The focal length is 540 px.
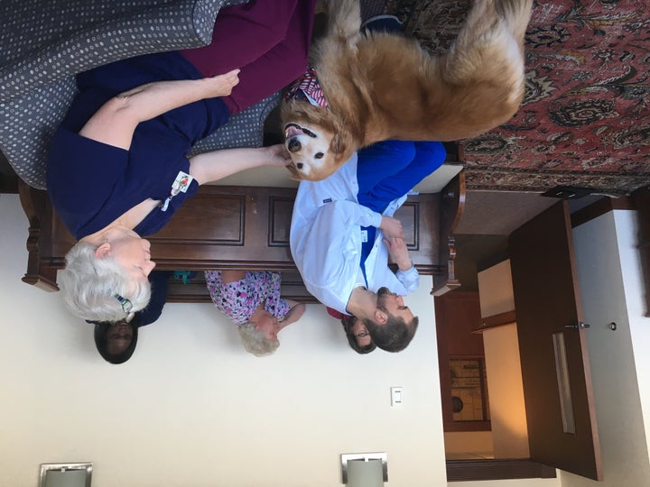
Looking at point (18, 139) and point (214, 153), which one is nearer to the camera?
point (18, 139)

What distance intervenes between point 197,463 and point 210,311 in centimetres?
77

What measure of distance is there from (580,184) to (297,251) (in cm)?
196

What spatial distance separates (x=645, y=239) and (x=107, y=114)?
306 centimetres

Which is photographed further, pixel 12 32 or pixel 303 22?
pixel 303 22

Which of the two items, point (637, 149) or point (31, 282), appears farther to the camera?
point (637, 149)

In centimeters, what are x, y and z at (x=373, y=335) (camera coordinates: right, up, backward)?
(18, -34, -201)

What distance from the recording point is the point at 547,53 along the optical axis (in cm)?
191

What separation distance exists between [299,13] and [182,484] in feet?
7.65

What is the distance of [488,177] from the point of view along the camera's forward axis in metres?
3.09

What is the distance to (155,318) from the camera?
2785 mm

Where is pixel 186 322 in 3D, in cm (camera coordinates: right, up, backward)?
(-74, -42, -288)

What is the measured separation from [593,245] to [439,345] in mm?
2314

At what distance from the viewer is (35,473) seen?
2.63 metres

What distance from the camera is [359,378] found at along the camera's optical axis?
2910 millimetres

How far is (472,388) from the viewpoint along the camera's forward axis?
586cm

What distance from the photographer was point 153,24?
97 centimetres

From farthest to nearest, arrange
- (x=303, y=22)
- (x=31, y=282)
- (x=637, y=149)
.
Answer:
(x=637, y=149)
(x=31, y=282)
(x=303, y=22)

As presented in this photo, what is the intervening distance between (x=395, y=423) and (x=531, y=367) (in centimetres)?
118

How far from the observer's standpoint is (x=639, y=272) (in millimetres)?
3133

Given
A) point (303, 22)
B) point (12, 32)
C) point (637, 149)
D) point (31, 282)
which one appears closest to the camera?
point (12, 32)

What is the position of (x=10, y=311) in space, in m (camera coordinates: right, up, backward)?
(-1.60, -0.35, -2.74)

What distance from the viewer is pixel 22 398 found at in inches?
106
